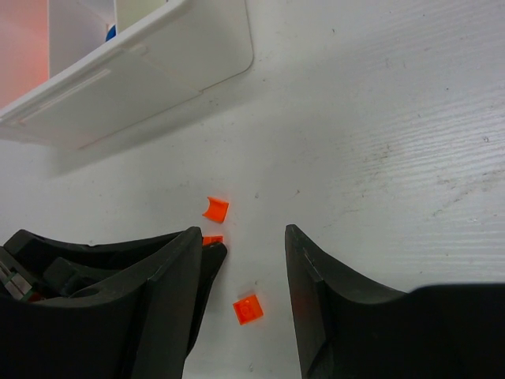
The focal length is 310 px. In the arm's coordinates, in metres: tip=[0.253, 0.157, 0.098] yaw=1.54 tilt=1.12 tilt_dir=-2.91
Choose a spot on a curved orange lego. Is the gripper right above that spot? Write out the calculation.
Curved orange lego: at (218, 207)
Where the gripper would land: (301, 236)
Offset right in the image ~ -0.065 m
Offset up in the image ~ 0.025 m
Image right, in the arm's axes = (cos(yaw), sin(yaw)) = (cos(1.54), sin(1.54)) = (0.031, 1.000)
Image up, in the arm's axes = (-sin(yaw), cos(yaw)) = (-1.000, 0.031)
Move = offset right * image right + offset up * image up = -0.065 * (0.031, 1.000) + 0.025 * (-1.000, 0.031) = (-0.027, -0.064) m
Target = tip + move = (0.253, 0.157) + (-0.027, -0.064) = (0.226, 0.093) m
Distance to move = sqrt((-0.027)**2 + (-0.064)**2) = 0.069 m
Lined up (within 0.02 m)? 0.069 >= 0.02, so no
